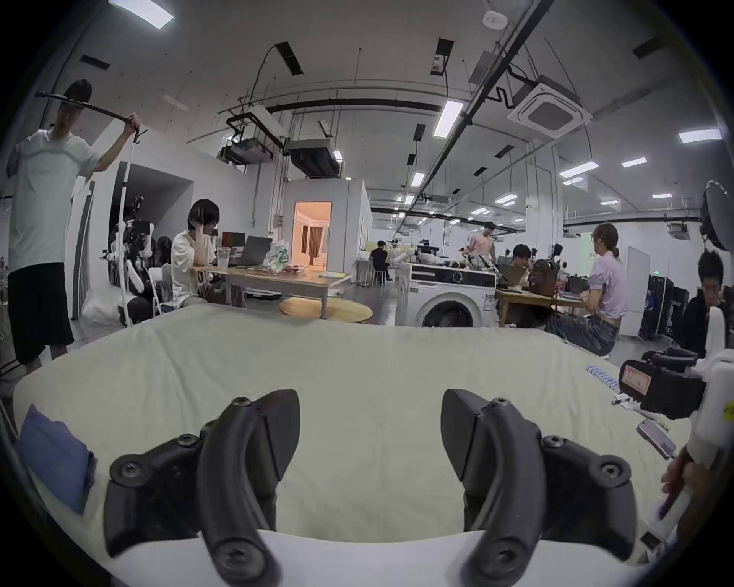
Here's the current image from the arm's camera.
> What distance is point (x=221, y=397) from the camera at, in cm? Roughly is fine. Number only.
35
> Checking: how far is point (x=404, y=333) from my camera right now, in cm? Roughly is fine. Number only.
90
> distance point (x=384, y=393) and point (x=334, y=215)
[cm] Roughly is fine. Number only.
610
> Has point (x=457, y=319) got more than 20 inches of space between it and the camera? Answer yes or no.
Yes
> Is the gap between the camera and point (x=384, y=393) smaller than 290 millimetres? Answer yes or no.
No
